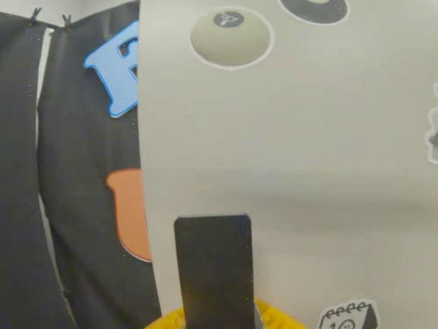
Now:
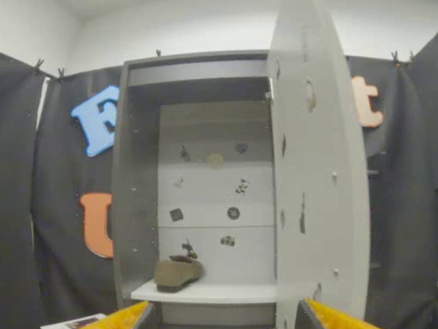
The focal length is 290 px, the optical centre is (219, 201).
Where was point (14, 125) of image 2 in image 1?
[10, 96]
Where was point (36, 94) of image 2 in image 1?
[35, 51]
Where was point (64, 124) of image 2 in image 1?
[76, 82]
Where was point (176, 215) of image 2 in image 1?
hidden
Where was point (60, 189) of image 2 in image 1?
[79, 169]
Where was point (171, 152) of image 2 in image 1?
hidden
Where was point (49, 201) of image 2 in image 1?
[62, 181]
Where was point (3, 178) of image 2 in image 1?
[2, 161]
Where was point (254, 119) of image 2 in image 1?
hidden
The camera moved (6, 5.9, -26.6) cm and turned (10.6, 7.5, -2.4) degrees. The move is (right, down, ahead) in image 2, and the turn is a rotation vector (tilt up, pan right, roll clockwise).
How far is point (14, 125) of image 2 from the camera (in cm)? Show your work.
In image 1: (10, 96)
Lens distortion: too large to triangulate
Estimated depth ≈ 105.4 cm
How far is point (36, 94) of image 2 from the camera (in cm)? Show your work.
In image 1: (35, 51)
Lens distortion: too large to triangulate
Estimated depth ≈ 117.5 cm
